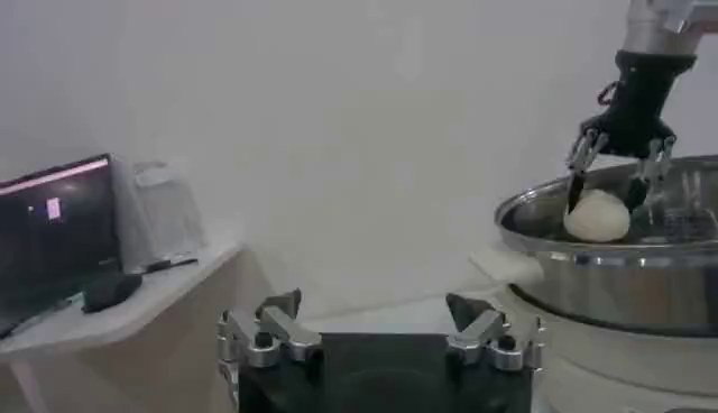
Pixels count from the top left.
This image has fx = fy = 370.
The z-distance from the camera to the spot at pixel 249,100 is 72.2 cm.
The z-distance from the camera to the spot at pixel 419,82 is 66.2 cm.
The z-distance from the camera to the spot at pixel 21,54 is 77.9 cm.
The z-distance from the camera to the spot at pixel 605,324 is 30.5 cm.
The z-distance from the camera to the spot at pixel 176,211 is 77.8 cm.
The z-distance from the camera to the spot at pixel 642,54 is 37.0 cm.
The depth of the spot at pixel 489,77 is 64.1 cm.
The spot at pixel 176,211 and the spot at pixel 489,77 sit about 66.8 cm from each other.
